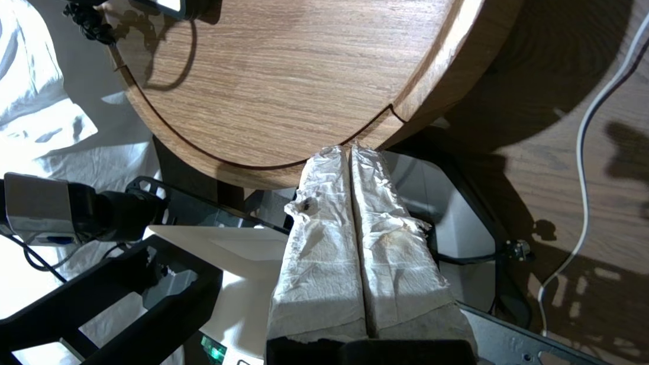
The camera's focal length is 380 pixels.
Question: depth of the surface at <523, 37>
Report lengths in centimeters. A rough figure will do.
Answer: Close to 69 cm.

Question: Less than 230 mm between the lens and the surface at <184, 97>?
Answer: no

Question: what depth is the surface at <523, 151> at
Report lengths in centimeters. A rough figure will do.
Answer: Approximately 74 cm.

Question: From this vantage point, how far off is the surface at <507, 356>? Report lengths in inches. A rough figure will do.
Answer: The surface at <507, 356> sits about 15 in away.

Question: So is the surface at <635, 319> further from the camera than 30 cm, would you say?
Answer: yes

